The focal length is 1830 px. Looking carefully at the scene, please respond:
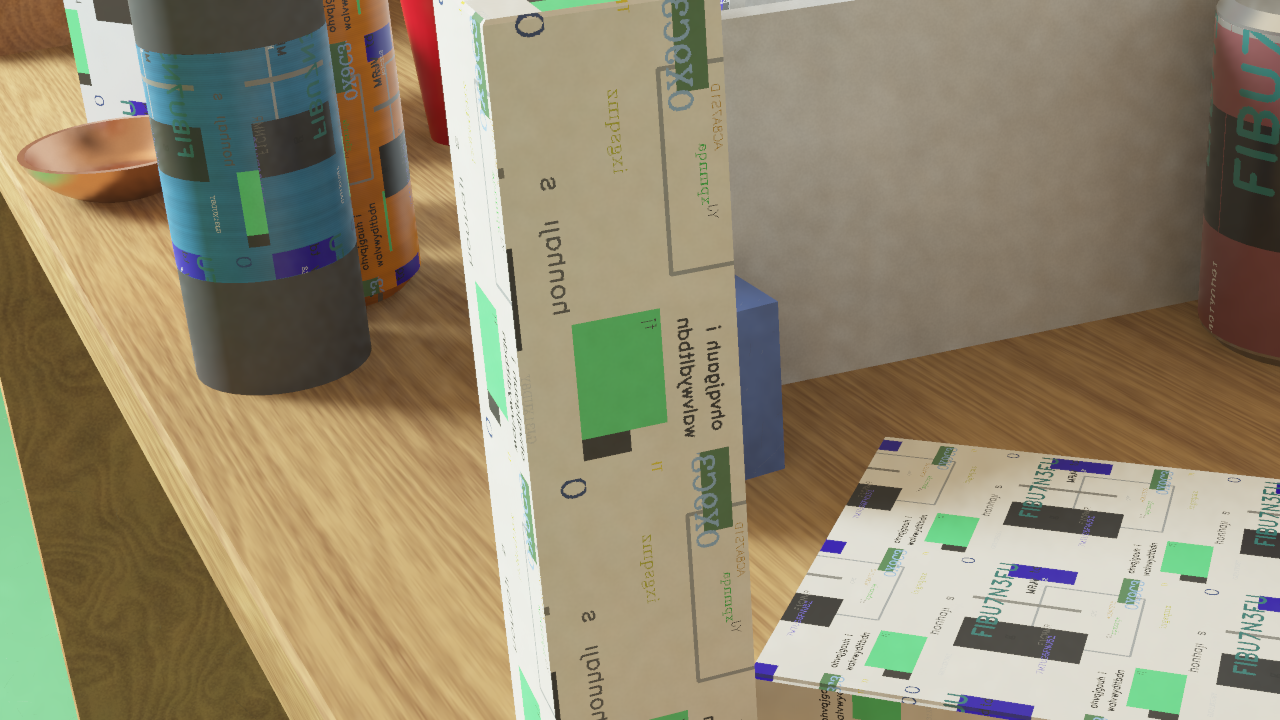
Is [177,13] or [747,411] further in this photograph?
[177,13]

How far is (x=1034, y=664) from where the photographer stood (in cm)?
40.8

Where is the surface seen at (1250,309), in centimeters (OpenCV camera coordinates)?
(18.9, -1.6, 56.6)

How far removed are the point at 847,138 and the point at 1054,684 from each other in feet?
0.694

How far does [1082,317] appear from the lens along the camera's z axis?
610 mm

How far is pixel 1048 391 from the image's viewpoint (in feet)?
1.856

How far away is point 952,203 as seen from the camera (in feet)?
1.897

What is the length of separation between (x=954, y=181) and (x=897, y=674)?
8.41 inches

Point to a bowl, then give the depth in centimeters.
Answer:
(97,154), 84.0 centimeters

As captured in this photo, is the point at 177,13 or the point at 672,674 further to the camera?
the point at 177,13

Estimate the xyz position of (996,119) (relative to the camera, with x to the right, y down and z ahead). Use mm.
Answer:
(111, -75, 572)

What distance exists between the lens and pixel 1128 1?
571 millimetres

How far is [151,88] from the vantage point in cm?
57.2

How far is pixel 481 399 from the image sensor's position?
14.47 inches

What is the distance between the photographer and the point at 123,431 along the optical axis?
3.879 ft

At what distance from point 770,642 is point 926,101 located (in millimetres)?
208

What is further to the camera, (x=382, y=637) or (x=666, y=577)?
(x=382, y=637)

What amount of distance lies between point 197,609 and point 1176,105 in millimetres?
851
